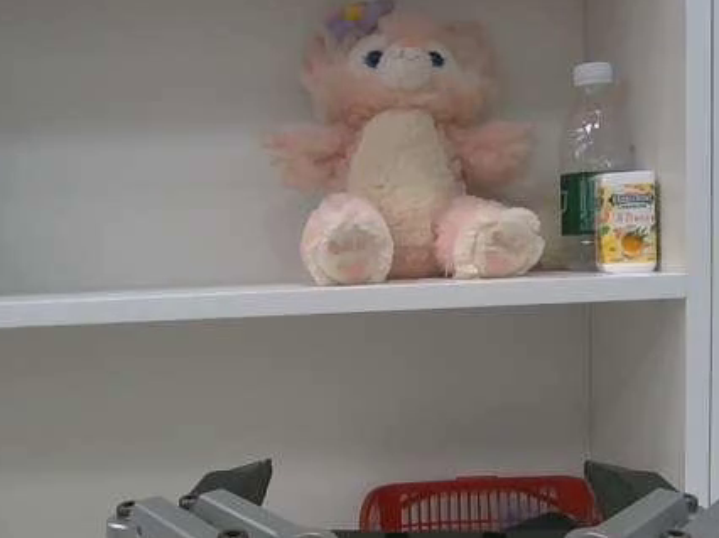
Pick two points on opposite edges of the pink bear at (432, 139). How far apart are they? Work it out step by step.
Real size ≈ 23.3 cm
Opposite edges: (274, 159), (529, 128)
Size in pixels = sqrt((529 - 274)^2 + (159 - 128)^2) = 257 px
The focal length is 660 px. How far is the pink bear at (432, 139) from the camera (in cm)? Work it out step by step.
Distance = focal length * real size / size in pixels = 660 * 23.3 / 257 = 59.8 cm
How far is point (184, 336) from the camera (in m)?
0.72
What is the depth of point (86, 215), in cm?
70.1
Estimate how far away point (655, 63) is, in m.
0.52
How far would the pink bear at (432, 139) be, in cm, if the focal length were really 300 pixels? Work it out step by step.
Distance = focal length * real size / size in pixels = 300 * 23.3 / 257 = 27.2 cm
